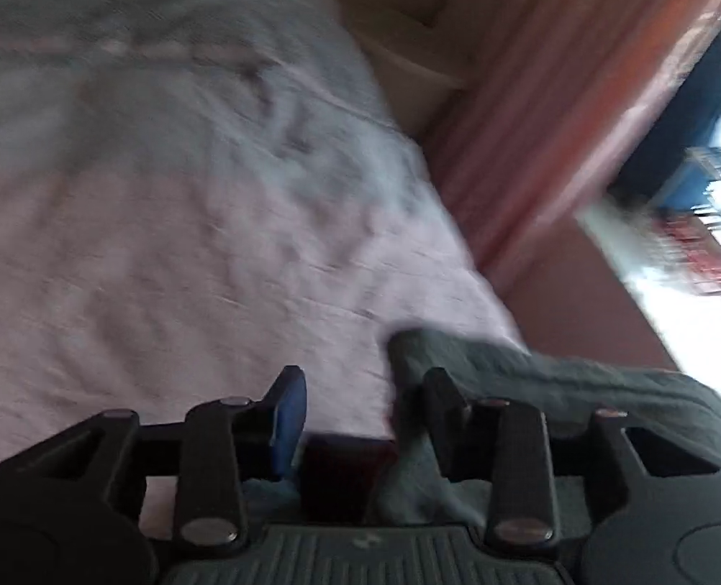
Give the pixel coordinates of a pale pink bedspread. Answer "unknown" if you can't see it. x=89, y=236
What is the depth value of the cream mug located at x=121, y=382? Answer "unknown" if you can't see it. unknown
